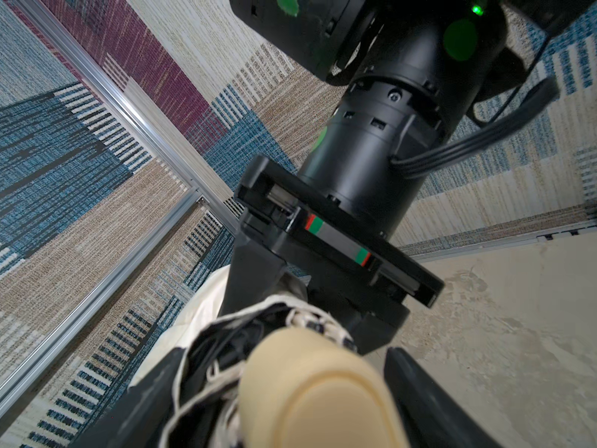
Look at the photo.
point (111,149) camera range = 552mm.
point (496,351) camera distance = 365mm.
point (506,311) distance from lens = 390mm.
